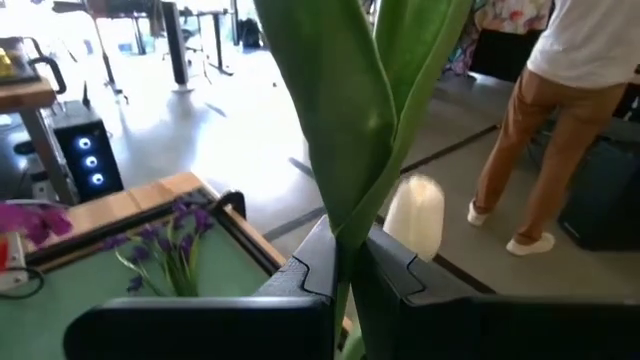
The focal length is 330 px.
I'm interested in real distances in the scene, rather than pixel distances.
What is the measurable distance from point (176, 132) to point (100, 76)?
166.4 centimetres

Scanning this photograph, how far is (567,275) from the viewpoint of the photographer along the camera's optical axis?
1689 mm

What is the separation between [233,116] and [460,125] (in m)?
2.26

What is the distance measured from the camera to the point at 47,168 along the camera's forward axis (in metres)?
1.36

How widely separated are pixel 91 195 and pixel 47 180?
315 mm

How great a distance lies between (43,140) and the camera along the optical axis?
1306mm

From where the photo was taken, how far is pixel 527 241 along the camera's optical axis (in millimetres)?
1762

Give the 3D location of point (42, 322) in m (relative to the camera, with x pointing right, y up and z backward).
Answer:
(-0.365, -0.192, -0.425)

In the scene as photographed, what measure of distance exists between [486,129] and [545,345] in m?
3.64

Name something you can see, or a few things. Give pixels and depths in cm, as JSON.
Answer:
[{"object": "bud", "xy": [415, 215], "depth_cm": 16.3}]

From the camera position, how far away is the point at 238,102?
344.6cm

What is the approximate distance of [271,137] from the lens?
9.301 feet

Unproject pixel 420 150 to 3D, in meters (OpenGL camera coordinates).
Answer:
(0.874, 0.230, -2.791)

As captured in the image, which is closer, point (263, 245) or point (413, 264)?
point (413, 264)

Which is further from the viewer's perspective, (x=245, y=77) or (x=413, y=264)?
(x=245, y=77)

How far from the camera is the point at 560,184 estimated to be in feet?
5.15

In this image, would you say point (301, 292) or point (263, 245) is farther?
point (263, 245)

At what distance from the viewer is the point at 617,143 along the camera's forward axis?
69.23 inches
